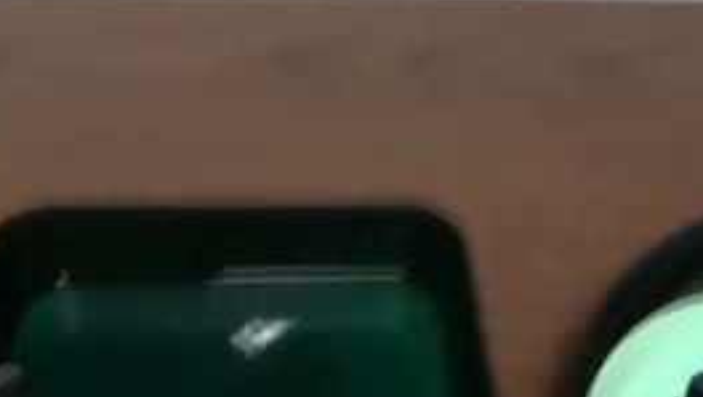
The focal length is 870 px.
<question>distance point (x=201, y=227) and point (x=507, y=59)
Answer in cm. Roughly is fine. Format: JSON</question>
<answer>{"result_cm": 26}</answer>
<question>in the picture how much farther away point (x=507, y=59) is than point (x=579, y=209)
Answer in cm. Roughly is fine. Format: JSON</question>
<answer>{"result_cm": 11}</answer>
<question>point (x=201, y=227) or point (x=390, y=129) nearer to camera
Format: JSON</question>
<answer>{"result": "point (x=201, y=227)"}</answer>
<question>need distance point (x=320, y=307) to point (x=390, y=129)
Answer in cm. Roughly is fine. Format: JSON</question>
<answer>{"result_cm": 14}</answer>
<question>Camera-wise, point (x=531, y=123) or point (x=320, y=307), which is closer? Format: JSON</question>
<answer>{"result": "point (x=320, y=307)"}</answer>
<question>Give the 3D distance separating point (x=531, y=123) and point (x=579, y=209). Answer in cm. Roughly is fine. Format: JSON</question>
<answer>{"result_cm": 8}</answer>
